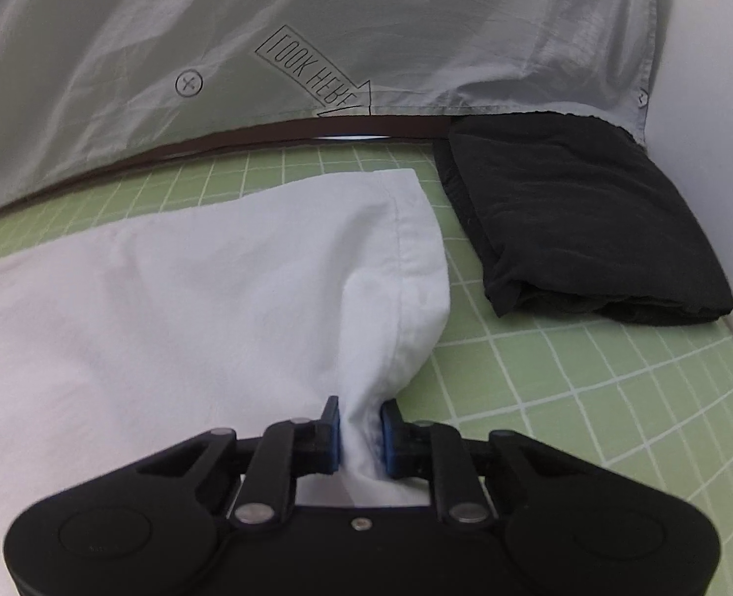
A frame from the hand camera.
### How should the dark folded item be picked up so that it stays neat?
Support it from underneath, keeping the folds together.

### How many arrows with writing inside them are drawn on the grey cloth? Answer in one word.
One

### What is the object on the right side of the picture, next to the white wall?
It is a folded piece of black fabric.

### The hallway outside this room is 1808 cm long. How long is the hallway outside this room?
The hallway outside this room is 1808 cm long.

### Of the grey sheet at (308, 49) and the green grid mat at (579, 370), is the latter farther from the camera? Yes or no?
no

